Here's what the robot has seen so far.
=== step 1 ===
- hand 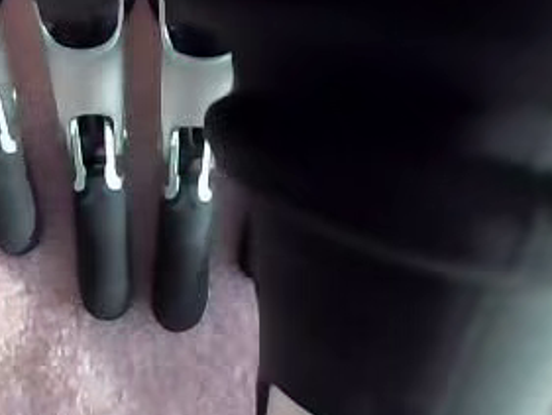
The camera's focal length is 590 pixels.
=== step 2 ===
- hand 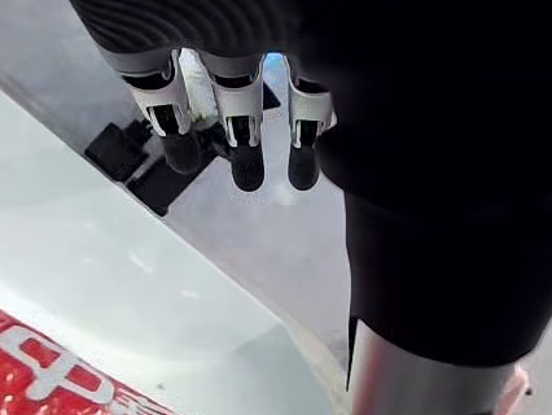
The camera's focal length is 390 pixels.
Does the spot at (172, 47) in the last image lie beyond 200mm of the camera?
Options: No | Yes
No
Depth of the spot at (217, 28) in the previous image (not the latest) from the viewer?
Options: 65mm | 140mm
65mm
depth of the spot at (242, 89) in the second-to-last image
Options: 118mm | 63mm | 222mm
63mm
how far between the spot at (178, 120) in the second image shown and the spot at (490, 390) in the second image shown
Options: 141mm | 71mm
141mm
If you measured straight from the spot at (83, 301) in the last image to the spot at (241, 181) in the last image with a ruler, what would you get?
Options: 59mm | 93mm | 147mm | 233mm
233mm
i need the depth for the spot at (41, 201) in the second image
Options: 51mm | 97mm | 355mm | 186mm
355mm
